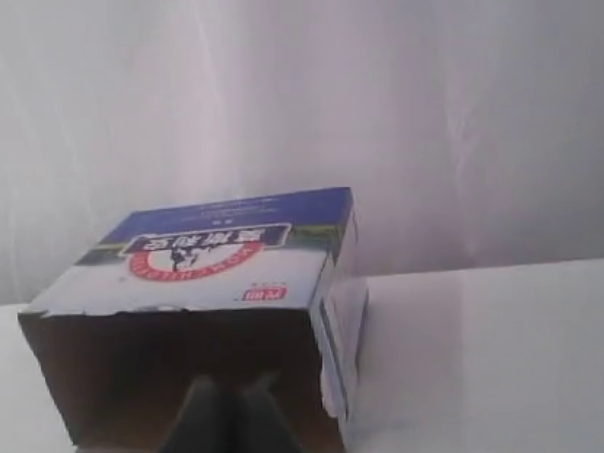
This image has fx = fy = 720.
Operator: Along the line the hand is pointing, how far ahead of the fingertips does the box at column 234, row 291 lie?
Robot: 38.8 centimetres
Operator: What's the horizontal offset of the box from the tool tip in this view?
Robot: 0.8 centimetres right
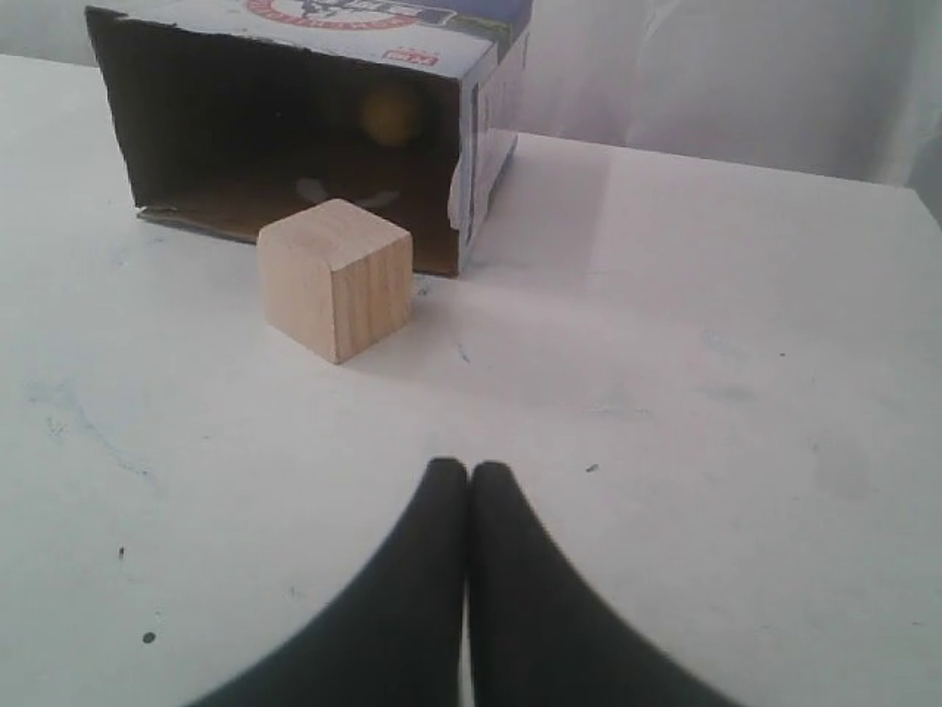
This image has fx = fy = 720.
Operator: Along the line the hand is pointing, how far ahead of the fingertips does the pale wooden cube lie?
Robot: 25.5 centimetres
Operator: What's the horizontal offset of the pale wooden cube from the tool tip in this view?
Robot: 6.5 centimetres left
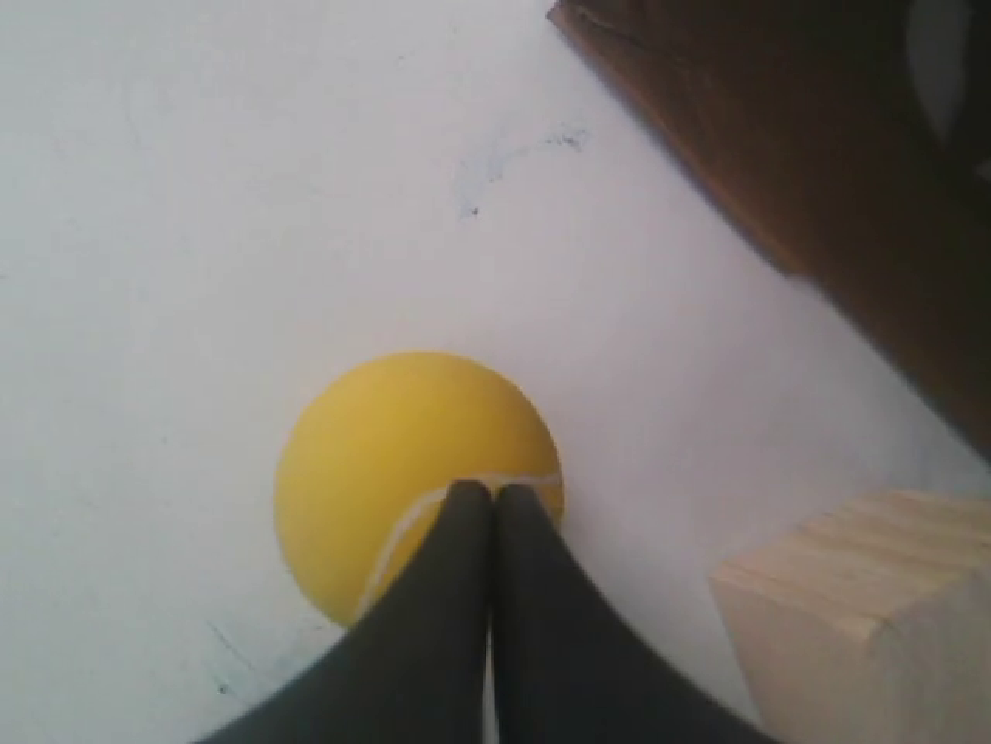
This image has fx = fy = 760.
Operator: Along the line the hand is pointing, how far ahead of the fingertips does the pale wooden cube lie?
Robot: 2.0 centimetres
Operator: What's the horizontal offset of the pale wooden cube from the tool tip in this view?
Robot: 7.2 centimetres right
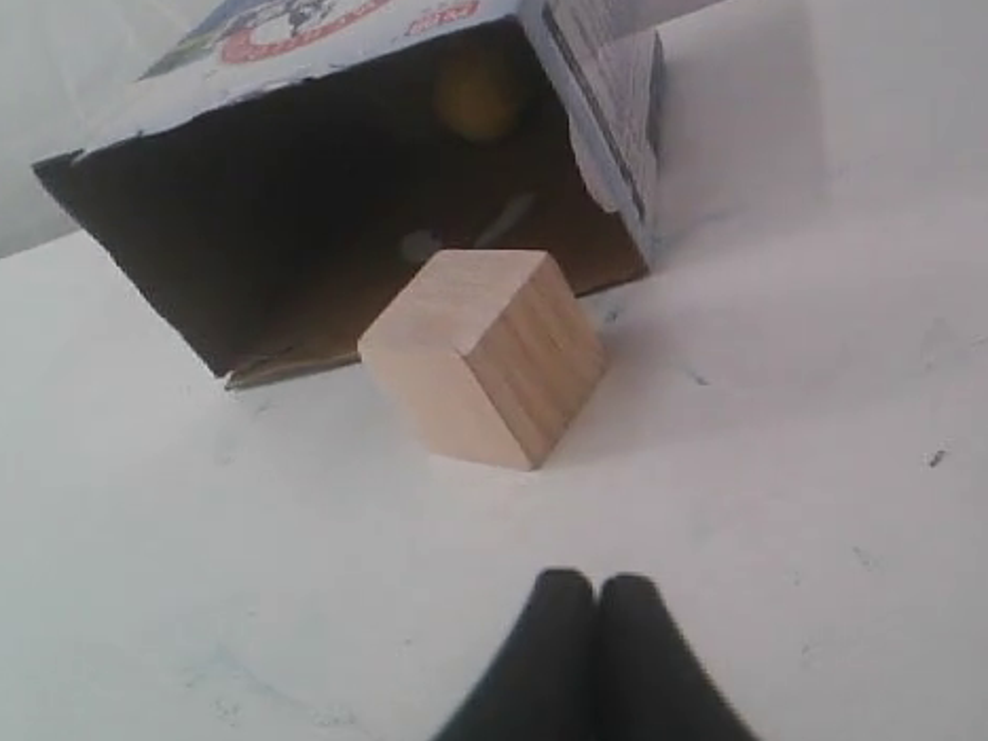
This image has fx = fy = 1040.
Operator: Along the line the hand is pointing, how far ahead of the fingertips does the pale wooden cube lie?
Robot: 24.9 centimetres
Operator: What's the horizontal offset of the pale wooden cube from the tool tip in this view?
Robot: 3.5 centimetres left
